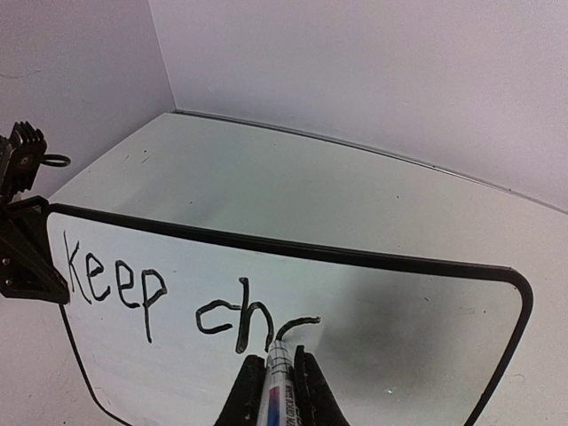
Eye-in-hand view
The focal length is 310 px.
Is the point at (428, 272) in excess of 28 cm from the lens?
no
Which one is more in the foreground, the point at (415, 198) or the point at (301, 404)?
the point at (301, 404)
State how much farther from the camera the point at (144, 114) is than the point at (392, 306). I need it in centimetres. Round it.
about 61 cm
